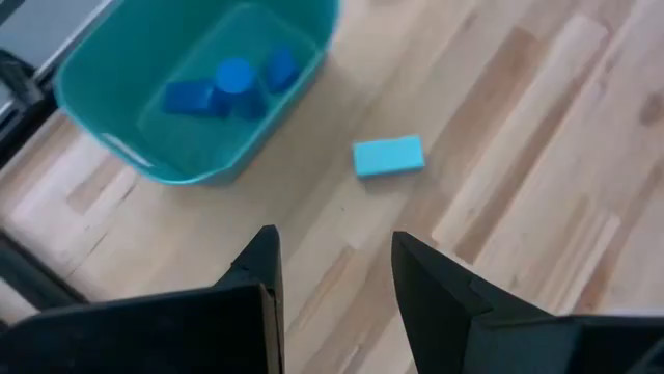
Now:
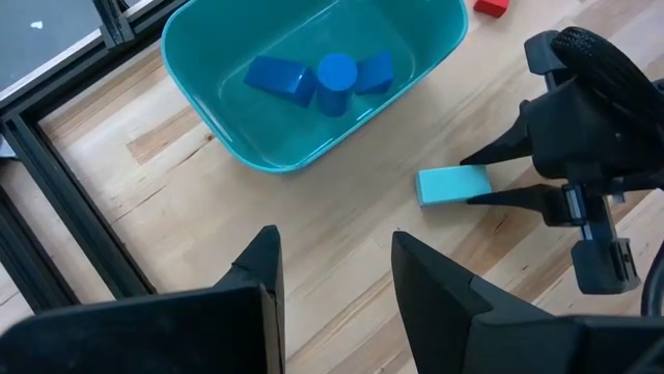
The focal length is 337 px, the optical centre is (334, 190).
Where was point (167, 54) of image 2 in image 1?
[68, 101]
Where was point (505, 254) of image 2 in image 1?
[450, 203]
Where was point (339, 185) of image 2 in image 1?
[276, 182]
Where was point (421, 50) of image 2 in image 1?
[315, 33]
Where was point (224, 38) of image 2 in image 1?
[128, 74]
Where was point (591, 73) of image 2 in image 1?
moved
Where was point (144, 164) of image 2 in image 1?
[86, 214]
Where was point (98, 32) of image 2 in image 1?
[9, 102]
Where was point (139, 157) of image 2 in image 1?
[79, 208]
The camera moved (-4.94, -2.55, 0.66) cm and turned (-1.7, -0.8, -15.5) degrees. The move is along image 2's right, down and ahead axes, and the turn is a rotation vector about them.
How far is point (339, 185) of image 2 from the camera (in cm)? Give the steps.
Same point in image 1: (276, 182)
Lens distortion: small
Corrected for the turn = (276, 182) rotated by (1.7, 0.8, 15.5) degrees = (286, 158)
Shift in x = 286 - 339 = -53 px
Pixels from centre = 286 - 334 = -48 px
Depth = (focal length * move right - pixels from centre * move ahead) / shift = (337 * (-4.94) - (-48) * 0.66) / (-53) = (-1664.78 - (-31.68)) / (-53) = -1633.1 / (-53) = 30.8 cm
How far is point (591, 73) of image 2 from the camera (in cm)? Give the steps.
Same point in image 1: it moved, so can't triangulate
Estimated depth ~ 18.6 cm
